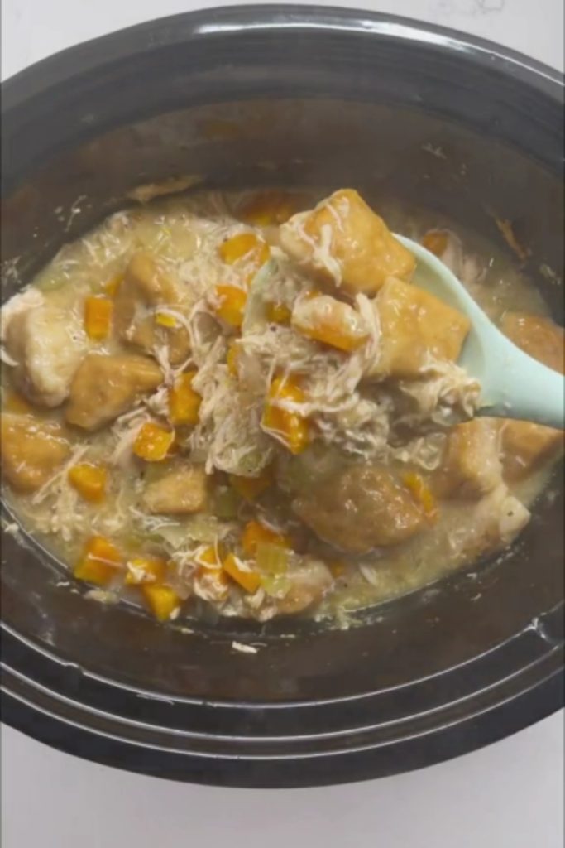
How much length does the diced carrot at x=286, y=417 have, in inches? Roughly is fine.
1 in.
